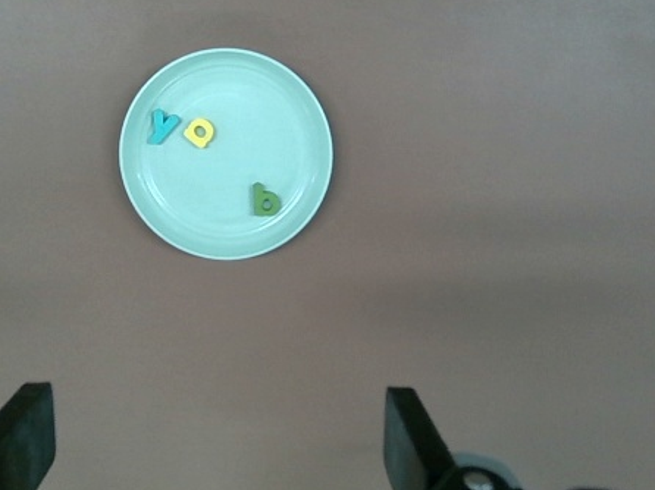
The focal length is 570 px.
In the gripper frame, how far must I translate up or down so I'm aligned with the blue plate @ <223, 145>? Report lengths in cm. 6.0 centimetres up
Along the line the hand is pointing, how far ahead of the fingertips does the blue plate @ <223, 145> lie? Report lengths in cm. 39.4 centimetres
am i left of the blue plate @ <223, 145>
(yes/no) no
